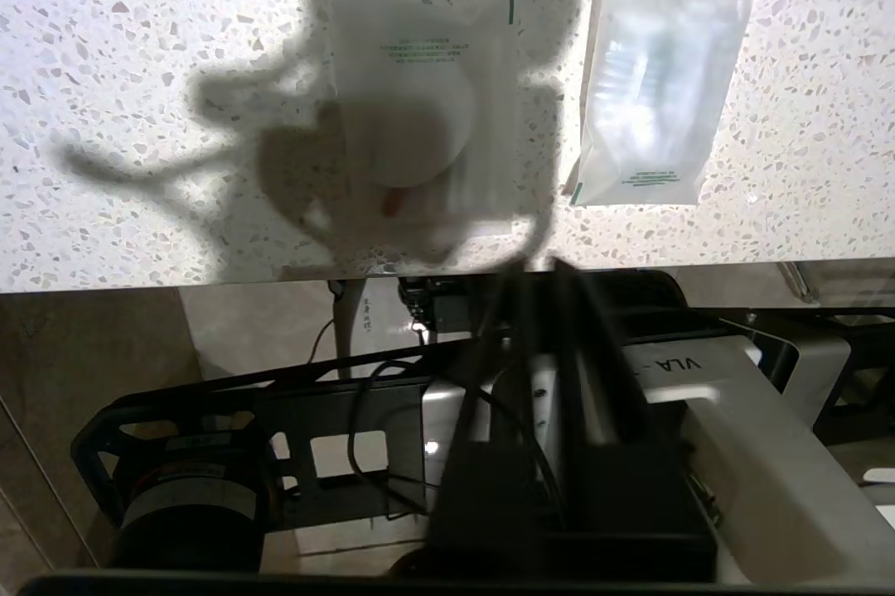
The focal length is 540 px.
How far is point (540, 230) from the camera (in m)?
0.249
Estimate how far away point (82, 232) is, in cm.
20.8
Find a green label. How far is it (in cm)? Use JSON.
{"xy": [412, 50], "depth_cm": 18.3}
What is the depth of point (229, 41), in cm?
18.3
